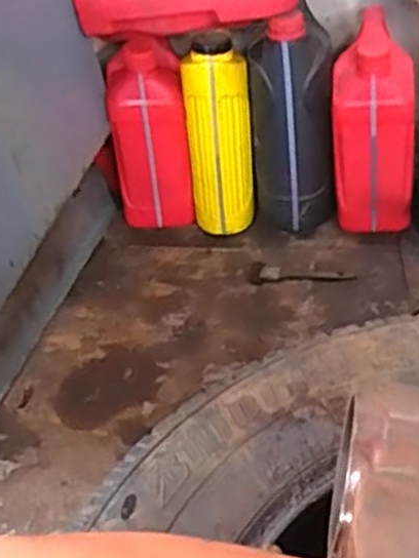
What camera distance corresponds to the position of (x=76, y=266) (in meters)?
1.127

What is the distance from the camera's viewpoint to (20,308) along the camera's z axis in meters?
1.017

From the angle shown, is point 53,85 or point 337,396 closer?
point 337,396

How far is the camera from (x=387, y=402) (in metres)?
0.514

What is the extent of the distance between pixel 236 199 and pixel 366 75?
0.888ft

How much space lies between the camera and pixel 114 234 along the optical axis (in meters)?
1.221

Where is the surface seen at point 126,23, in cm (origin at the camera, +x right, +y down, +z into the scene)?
(-10.4, -33.1, 102.4)

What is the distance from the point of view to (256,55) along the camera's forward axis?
3.397ft

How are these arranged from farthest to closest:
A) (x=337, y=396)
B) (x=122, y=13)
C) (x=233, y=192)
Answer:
(x=233, y=192) → (x=122, y=13) → (x=337, y=396)

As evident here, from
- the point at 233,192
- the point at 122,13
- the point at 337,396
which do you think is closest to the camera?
the point at 337,396

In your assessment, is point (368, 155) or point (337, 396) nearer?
point (337, 396)

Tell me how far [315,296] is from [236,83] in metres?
0.311

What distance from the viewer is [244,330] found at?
3.294 ft

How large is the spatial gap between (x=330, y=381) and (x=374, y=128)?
0.468m

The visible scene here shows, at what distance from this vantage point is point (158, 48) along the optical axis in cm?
106.9

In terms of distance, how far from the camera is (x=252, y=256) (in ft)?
3.763

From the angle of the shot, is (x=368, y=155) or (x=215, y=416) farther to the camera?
(x=368, y=155)

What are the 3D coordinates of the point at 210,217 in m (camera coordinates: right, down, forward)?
(0.003, -0.093, 1.174)

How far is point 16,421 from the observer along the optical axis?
943 mm

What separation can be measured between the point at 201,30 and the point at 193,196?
0.247 m

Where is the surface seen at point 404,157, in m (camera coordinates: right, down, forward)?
(0.274, -0.170, 1.044)

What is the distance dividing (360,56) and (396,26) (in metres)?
0.159

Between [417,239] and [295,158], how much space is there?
218 millimetres
